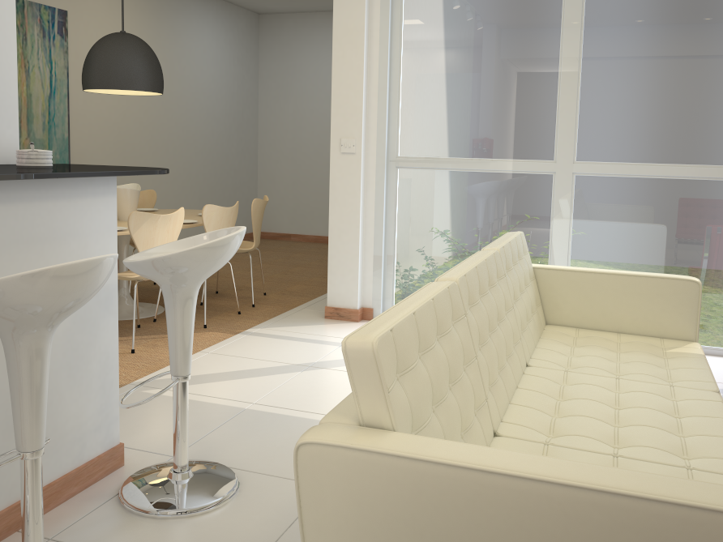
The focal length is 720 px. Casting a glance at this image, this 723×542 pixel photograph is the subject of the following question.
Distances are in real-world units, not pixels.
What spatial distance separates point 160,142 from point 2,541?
20.5ft

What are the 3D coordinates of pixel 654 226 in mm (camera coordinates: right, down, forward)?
(2000, -305, 4862)

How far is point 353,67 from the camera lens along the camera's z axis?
17.3 ft

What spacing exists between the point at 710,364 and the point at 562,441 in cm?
292

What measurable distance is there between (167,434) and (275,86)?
751 centimetres

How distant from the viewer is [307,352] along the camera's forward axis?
4.69 meters

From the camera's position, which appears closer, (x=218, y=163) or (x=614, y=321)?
(x=614, y=321)

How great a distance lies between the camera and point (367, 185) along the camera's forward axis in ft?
17.9

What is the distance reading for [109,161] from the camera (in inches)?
289

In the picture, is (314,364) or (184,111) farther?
(184,111)

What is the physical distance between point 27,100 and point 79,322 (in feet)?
14.3

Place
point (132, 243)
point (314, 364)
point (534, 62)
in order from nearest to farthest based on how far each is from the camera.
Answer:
point (314, 364) < point (534, 62) < point (132, 243)

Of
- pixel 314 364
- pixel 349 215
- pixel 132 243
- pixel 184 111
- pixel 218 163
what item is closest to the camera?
pixel 314 364

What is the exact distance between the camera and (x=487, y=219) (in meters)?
5.25

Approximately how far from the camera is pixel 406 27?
5236mm

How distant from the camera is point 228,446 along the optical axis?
3213mm

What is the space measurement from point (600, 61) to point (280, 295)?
3334 millimetres

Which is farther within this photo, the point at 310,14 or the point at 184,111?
the point at 310,14

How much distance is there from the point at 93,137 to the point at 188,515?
540 centimetres

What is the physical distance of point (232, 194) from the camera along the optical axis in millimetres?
9717

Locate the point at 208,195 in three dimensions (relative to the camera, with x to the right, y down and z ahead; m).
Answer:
(-1.95, -0.97, 9.17)

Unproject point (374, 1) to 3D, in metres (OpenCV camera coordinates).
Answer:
(0.09, -2.00, 5.22)

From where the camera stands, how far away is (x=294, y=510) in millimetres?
2671
